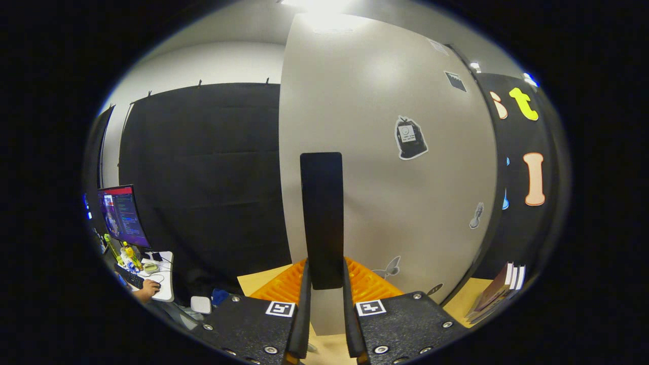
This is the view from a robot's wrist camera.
Of the tall black door handle near x=322, y=217 and the cabinet door near x=385, y=152, the more distant from the viewpoint is the cabinet door.
A gripper closing on the tall black door handle near x=322, y=217 needs an opening of about three centimetres.
